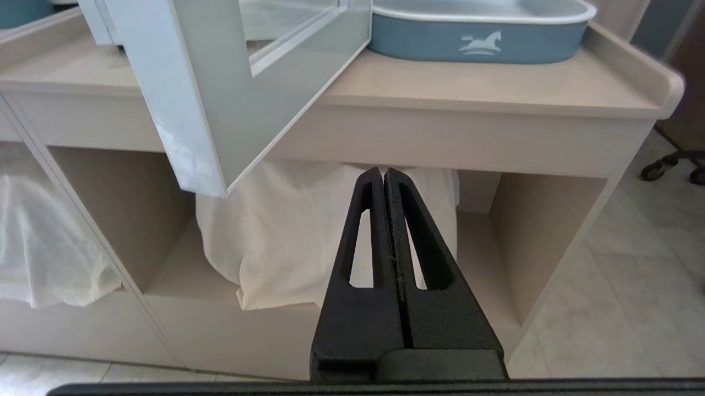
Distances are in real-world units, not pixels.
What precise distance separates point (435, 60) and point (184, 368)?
3.413 ft

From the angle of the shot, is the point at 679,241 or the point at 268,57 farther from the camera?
the point at 679,241

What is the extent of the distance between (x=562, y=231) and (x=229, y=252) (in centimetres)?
63.7

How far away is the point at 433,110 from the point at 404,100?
3.8 cm

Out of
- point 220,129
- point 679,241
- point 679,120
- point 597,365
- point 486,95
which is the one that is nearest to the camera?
point 220,129

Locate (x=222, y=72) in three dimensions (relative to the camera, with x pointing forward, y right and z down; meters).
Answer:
(0.223, -0.081, -0.076)

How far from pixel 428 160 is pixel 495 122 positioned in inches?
3.71

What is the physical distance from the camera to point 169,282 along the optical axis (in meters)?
0.800

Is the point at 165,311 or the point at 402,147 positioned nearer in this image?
the point at 402,147

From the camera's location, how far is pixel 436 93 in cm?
42.6

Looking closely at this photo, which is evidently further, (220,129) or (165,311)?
(165,311)

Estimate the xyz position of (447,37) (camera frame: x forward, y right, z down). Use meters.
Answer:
(0.484, 0.127, -0.213)

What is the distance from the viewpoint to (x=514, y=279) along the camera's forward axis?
773mm

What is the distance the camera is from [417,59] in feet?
1.659

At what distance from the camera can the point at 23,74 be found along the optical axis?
0.462 meters

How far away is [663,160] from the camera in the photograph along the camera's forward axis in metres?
1.631

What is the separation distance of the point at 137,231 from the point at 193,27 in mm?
690

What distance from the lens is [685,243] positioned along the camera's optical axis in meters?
1.413

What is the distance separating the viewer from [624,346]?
1.135m

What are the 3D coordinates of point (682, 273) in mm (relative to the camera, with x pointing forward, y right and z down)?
(1319, 1219, 290)

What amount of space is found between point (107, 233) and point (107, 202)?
59 millimetres

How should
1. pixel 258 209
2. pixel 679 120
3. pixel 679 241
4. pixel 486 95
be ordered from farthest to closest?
pixel 679 120 → pixel 679 241 → pixel 258 209 → pixel 486 95

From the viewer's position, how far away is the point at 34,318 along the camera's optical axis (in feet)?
2.927
